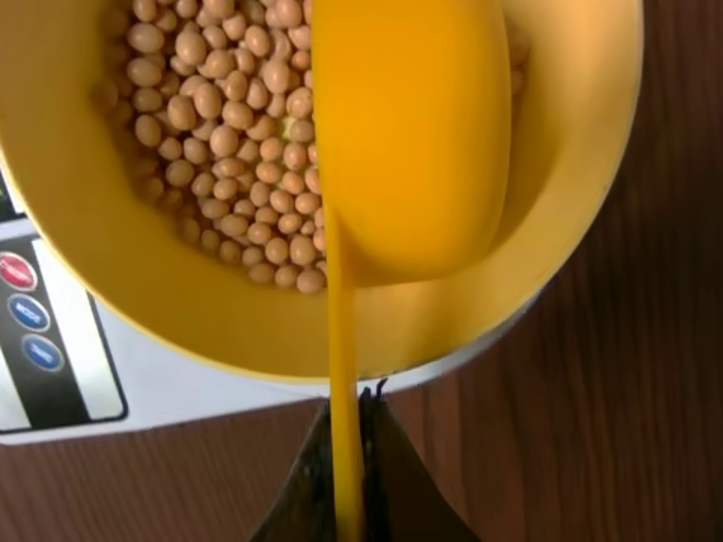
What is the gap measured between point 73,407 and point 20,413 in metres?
0.02

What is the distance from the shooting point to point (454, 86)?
8.9 centimetres

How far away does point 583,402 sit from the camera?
20.4cm

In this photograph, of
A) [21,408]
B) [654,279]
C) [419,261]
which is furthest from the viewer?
[654,279]

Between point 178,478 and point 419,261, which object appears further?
point 178,478

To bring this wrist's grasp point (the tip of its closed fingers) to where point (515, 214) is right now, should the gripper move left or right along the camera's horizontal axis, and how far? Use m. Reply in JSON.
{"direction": "right", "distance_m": 0.043}

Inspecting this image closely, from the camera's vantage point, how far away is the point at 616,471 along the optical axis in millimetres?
214

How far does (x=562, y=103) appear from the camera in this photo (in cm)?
11.8

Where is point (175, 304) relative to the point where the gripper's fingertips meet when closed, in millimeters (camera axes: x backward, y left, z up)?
(-20, 40, 26)

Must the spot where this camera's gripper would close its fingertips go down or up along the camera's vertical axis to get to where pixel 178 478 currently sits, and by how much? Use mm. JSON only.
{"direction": "down", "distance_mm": 51}

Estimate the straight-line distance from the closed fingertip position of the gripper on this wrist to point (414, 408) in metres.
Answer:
0.11

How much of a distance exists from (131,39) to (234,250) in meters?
0.06

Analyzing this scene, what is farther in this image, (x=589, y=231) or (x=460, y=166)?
(x=589, y=231)

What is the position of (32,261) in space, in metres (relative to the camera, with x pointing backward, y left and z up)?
(-0.154, 0.108, 0.003)

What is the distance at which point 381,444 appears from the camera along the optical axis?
78mm

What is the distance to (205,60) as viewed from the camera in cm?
12.8

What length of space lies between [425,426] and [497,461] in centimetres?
3.6

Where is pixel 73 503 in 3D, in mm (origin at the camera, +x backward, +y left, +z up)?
(-198, 121, -97)

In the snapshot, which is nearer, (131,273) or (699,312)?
(131,273)

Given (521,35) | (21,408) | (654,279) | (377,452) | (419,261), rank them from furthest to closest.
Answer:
(654,279) → (21,408) → (521,35) → (419,261) → (377,452)

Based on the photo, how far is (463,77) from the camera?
0.09 m

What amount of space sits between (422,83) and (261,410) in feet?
0.48

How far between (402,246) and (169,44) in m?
0.09

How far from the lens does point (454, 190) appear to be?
9.3 centimetres

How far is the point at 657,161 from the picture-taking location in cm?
18.2

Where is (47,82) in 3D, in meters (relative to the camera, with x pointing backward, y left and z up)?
(-0.106, 0.071, 0.043)

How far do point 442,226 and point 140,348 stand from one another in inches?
4.59
